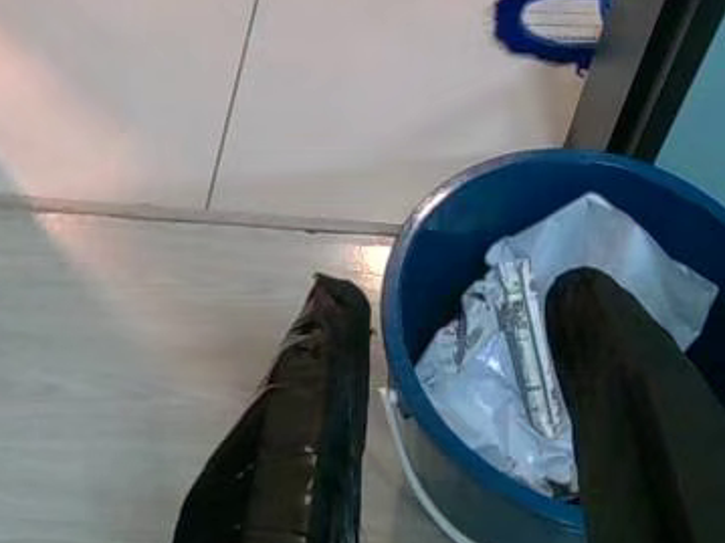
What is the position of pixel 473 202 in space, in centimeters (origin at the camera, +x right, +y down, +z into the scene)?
(8.5, -5.2, 64.2)

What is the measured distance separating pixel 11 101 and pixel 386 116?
18.93 inches

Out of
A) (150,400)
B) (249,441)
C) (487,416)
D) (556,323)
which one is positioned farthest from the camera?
(150,400)

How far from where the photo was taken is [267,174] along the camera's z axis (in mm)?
1011

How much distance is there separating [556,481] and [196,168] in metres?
0.58

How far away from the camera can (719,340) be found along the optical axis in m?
0.65

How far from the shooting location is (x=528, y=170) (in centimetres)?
63.3

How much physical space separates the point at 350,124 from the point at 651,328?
987 millimetres

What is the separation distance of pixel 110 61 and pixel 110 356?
0.44 metres

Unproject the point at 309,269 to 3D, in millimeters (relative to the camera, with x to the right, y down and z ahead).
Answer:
(-59, -1, 938)

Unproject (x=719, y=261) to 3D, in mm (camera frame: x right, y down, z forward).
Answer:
(274, -7, 641)

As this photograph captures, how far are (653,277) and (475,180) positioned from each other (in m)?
0.15

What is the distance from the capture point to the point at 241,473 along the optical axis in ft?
0.23

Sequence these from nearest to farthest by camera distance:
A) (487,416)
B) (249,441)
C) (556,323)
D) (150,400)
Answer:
1. (249,441)
2. (556,323)
3. (487,416)
4. (150,400)

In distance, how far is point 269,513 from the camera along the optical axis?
2.60 inches

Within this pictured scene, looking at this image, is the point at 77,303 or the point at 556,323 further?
the point at 77,303

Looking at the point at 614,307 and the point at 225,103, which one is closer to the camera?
the point at 614,307

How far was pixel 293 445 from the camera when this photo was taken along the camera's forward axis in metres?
0.07

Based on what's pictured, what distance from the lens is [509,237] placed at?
68.5cm

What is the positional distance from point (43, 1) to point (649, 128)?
2.856 ft

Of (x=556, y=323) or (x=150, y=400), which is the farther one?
(x=150, y=400)

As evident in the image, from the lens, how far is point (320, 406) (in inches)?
2.98

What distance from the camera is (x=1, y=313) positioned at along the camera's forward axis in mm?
910
